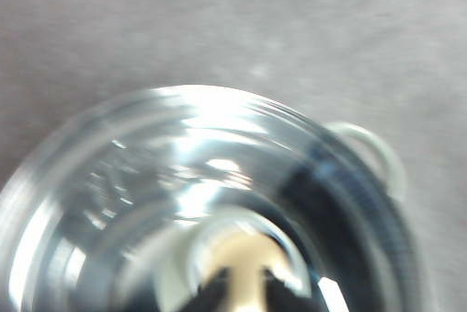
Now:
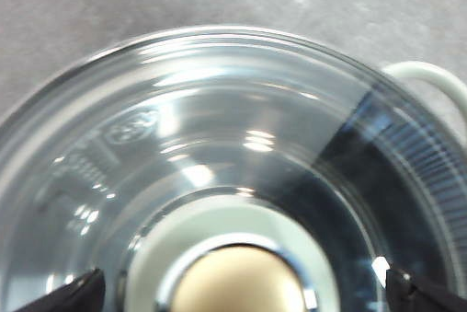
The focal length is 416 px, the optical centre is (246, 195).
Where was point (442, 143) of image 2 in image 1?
[370, 180]
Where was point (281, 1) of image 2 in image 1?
[243, 73]
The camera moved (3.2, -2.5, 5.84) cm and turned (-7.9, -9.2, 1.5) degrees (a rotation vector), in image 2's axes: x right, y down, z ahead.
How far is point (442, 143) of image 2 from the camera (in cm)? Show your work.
In image 1: (370, 180)
Lens distortion: small
With the camera's turn undone = (370, 180) rotated by (7.9, 9.2, -1.5) degrees = (449, 114)
Disparity in y = 114 - 143 = -29 px
Pixels from centre = 114 - 195 = -81 px
Depth = (focal length * move down - pixels from centre * move ahead) / disparity = (416 * (-2.5) - (-81) * 5.84) / (-29) = (-1040 - (-473.04)) / (-29) = -566.96 / (-29) = 19.6 cm
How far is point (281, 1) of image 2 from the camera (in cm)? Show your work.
In image 1: (243, 73)
Lens distortion: small
With the camera's turn undone = (243, 73) rotated by (7.9, 9.2, -1.5) degrees = (308, 5)
Disparity in x = 308 - 281 = 27 px
Pixels from centre = 308 - 246 = 62 px
Depth = (focal length * move right - pixels from centre * move ahead) / disparity = (416 * 3.2 - 62 * 5.84) / 27 = (1331.2 - 362.08) / 27 = 969.12 / 27 = 35.9 cm
